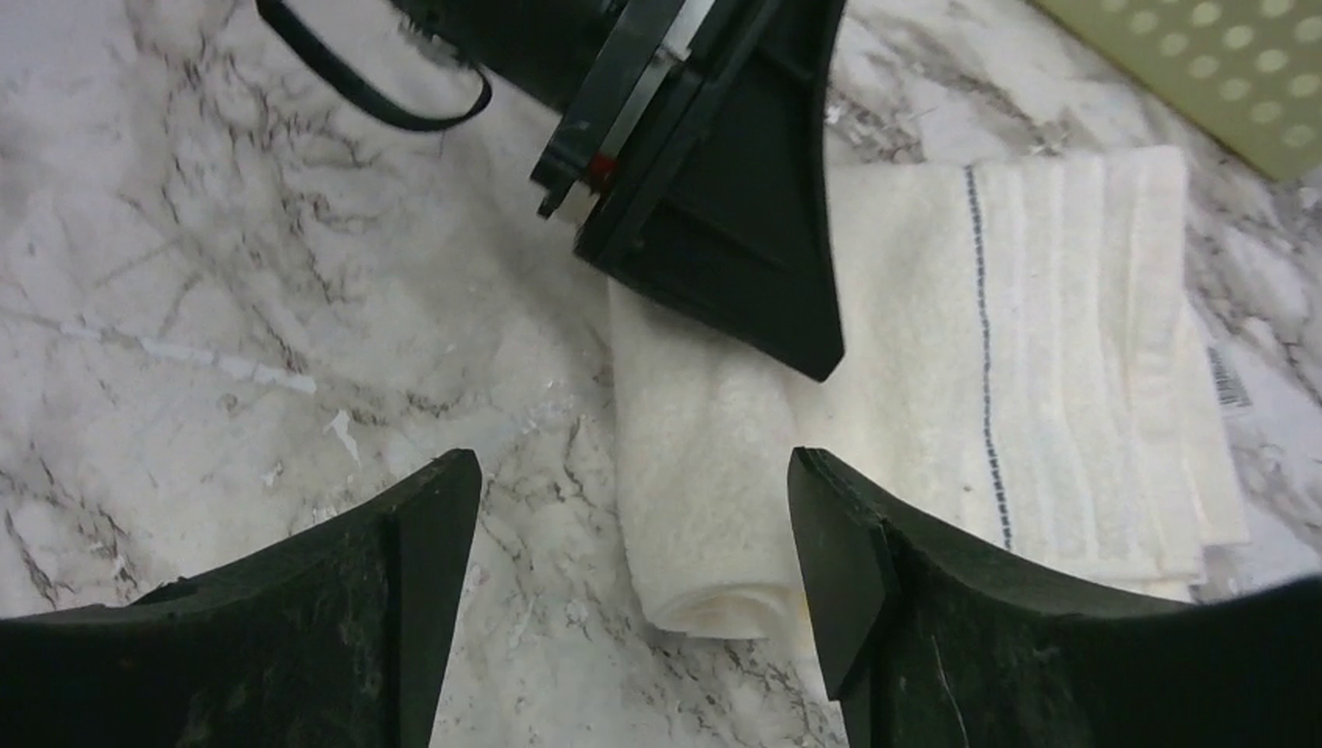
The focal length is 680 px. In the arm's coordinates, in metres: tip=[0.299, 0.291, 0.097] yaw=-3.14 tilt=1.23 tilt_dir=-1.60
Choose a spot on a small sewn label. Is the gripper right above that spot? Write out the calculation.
Small sewn label: pixel (1227, 374)
Going straight down, the gripper lands at: (629, 497)
Offset right in the picture ~ 0.229 m
Offset up in the picture ~ 0.053 m
Picture right, in the arm's axes = (cos(yaw), sin(yaw)) = (cos(-3.14), sin(-3.14)) = (-1.000, -0.002)
Picture up, in the arm's axes = (-sin(yaw), cos(yaw)) = (0.002, -1.000)
Move = offset right * picture right + offset up * picture up = 0.229 * (-1.000, -0.002) + 0.053 * (0.002, -1.000) = (-0.229, -0.053) m
New position = tip + move = (0.299, 0.291) + (-0.229, -0.053) = (0.070, 0.238) m
Length of the move = sqrt((-0.229)**2 + (-0.053)**2) = 0.235 m
Lined up (within 0.02 m)? 0.235 >= 0.02, so no
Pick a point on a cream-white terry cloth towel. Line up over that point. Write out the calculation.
Cream-white terry cloth towel: pixel (1028, 359)
Going straight down, the gripper lands at: (629, 497)
Offset right in the picture ~ 0.138 m
Offset up in the picture ~ 0.052 m
Picture right, in the arm's axes = (cos(yaw), sin(yaw)) = (cos(-3.14), sin(-3.14)) = (-1.000, -0.002)
Picture up, in the arm's axes = (-sin(yaw), cos(yaw)) = (0.002, -1.000)
Move = offset right * picture right + offset up * picture up = 0.138 * (-1.000, -0.002) + 0.052 * (0.002, -1.000) = (-0.138, -0.052) m
New position = tip + move = (0.299, 0.291) + (-0.138, -0.052) = (0.161, 0.239) m
Length of the move = sqrt((-0.138)**2 + (-0.052)**2) = 0.147 m
Lined up to begin with (within 0.02 m)? 0.147 >= 0.02, so no
